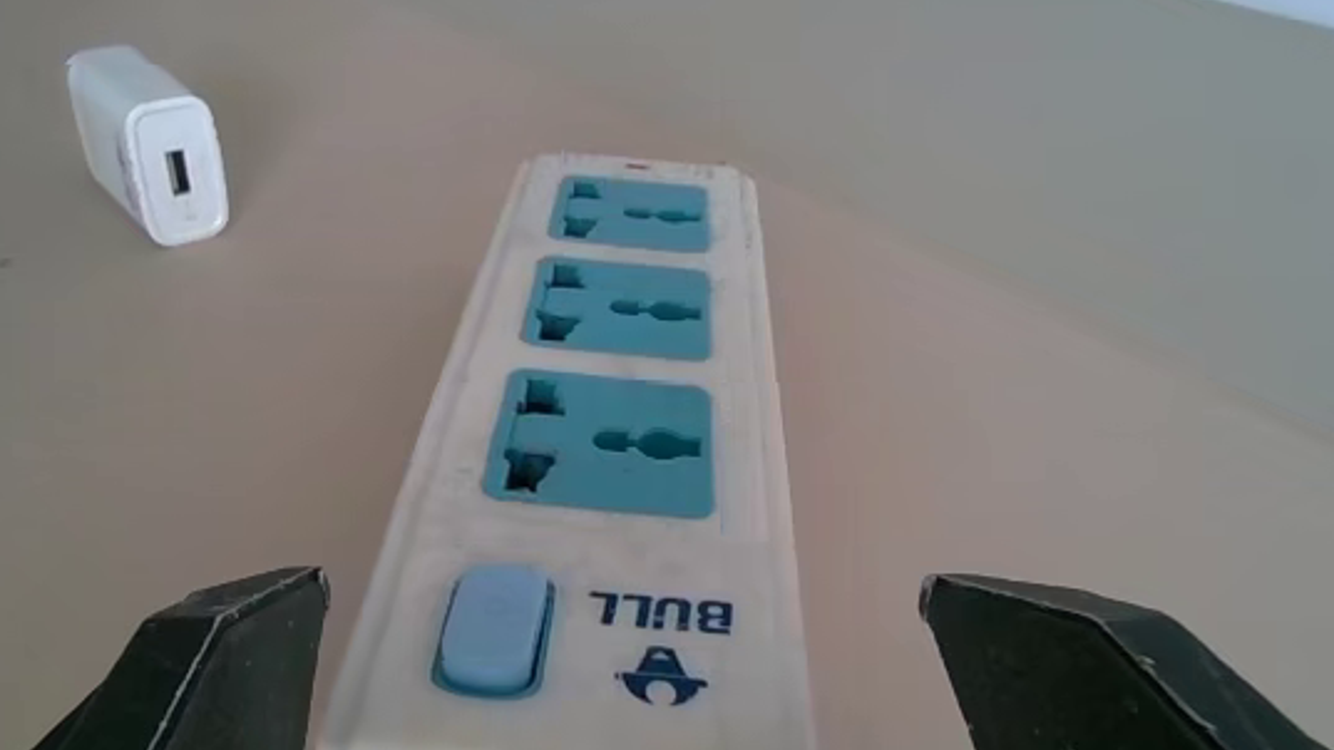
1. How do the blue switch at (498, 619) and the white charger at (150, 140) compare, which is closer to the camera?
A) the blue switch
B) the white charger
A
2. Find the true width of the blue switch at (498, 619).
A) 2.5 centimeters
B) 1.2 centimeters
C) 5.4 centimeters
B
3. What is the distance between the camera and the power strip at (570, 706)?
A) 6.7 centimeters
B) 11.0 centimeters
B
